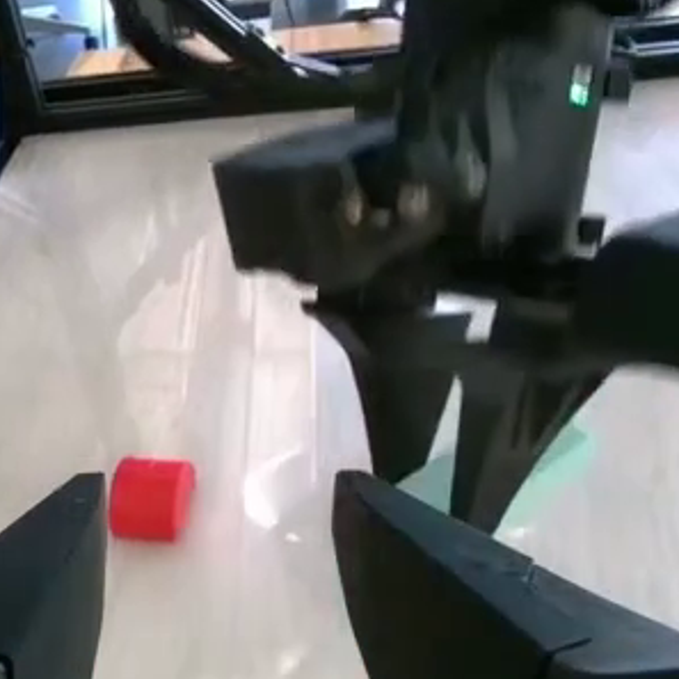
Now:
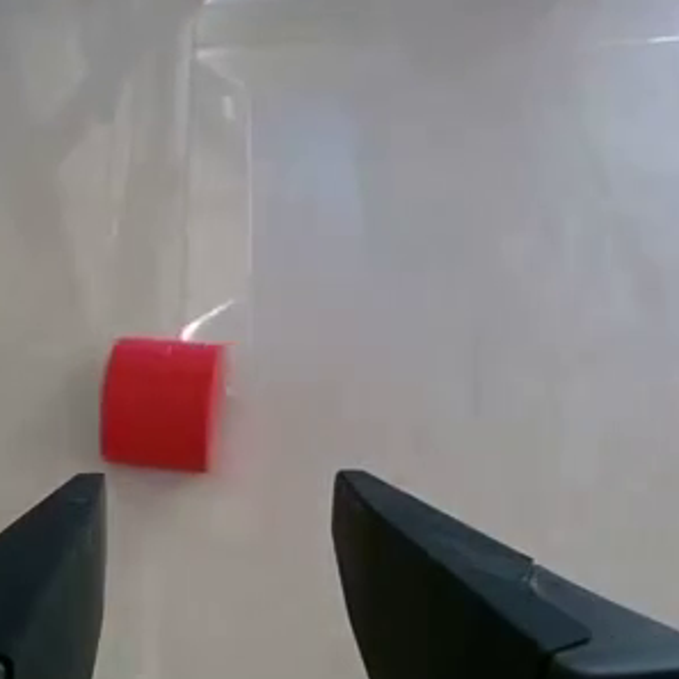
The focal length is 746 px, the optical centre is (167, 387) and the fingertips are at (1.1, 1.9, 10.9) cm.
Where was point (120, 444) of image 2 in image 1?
[120, 524]
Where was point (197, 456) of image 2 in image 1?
[169, 532]
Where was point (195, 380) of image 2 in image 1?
[169, 483]
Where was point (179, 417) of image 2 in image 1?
[160, 506]
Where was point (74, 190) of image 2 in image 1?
[116, 356]
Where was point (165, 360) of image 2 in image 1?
[149, 470]
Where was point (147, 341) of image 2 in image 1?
[137, 459]
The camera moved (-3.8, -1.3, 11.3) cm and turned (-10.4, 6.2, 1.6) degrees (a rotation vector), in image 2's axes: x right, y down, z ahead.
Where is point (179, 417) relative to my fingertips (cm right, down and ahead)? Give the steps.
In image 1: (160, 506)
Lens distortion: small
Without the rotation = (160, 506) rotated by (10.4, -6.2, -1.6) degrees = (81, 371)
Disparity in x = 81 − 179 = -98 px
Pixels from centre = 81 − 167 = -86 px
Depth = (focal length × move right − pixels from centre × move ahead) / disparity = (746 × (-3.8) − (-86) × 11.3) / (-98) = (-2834.8 − (-971.8)) / (-98) = -1863 / (-98) = 19.0 cm
Right of the camera = (x − centre x) × depth / focal length = (179 − 167) × 19.0 / 746 = 0.3 cm
Down from the camera = (y − centre y) × depth / focal length = (417 − 387) × 19.0 / 746 = 0.8 cm
Offset = (right, down, depth) − fingertips = (0.3, 0.8, 19.0) − (1.1, 1.9, 10.9) = (-0.8, -1.1, 8.1) cm
If I closed now, would that point be between the fingertips? no
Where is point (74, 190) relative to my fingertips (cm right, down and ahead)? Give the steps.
In image 1: (116, 356)
Lens distortion: small
Without the rotation = (116, 356) rotated by (10.4, -6.2, -1.6) degrees = (29, 219)
Disparity in x = 29 − 74 = -45 px
Pixels from centre = 29 − 167 = -138 px
Depth = (focal length × move right − pixels from centre × move ahead) / disparity = (746 × (-3.8) − (-138) × 11.3) / (-45) = (-2834.8 − (-1559.4)) / (-45) = -1275.4 / (-45) = 28.3 cm
Right of the camera = (x − centre x) × depth / focal length = (74 − 167) × 28.3 / 746 = -3.5 cm
Down from the camera = (y − centre y) × depth / focal length = (190 − 387) × 28.3 / 746 = -7.5 cm
Offset = (right, down, depth) − fingertips = (-3.5, -7.5, 28.3) − (1.1, 1.9, 10.9) = (-4.6, -9.4, 17.4) cm
If I closed now, would that point be between the fingertips? no
